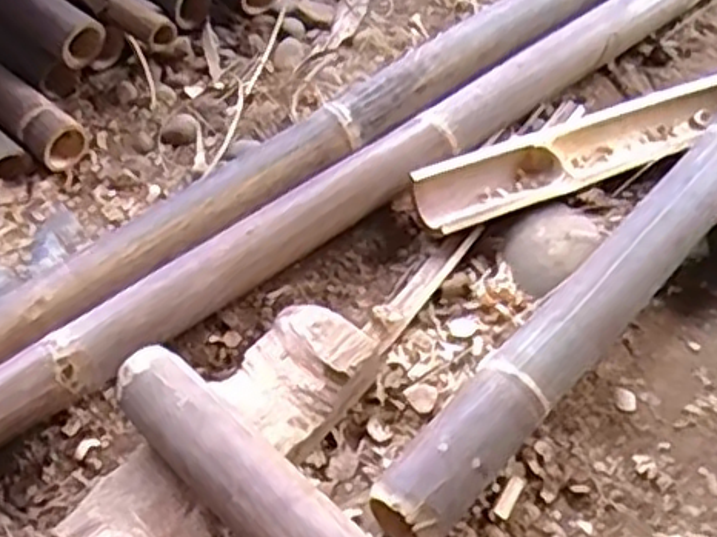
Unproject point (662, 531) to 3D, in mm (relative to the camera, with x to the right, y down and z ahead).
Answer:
(238, 205, 733)

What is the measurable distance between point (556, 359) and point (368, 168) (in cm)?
27.5

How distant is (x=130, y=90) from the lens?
1.074 metres

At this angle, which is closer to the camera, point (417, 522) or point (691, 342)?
point (417, 522)

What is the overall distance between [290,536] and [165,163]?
51.9 cm

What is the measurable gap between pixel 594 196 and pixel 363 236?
0.244m

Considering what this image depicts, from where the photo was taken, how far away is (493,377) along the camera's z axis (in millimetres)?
747

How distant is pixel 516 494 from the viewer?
747 millimetres

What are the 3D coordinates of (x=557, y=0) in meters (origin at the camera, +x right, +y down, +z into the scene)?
(0.243, -0.327, 1.091)

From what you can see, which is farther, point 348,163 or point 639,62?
point 639,62

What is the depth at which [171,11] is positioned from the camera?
1.094m

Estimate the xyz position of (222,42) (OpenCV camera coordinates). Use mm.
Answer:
(-174, -288, 1124)

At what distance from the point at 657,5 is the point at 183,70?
1.927ft

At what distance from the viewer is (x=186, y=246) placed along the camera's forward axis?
33.34 inches

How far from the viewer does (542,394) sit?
0.751 m

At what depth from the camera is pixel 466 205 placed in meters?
0.922

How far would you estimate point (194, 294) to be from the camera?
800 millimetres

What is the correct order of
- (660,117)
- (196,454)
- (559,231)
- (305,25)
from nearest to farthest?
1. (196,454)
2. (559,231)
3. (660,117)
4. (305,25)

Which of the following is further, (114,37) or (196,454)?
(114,37)

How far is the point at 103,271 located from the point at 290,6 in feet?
1.661

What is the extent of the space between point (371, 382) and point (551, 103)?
1.430 feet

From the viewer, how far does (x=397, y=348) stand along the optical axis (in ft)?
2.768

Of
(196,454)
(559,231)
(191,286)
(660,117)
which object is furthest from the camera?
(660,117)
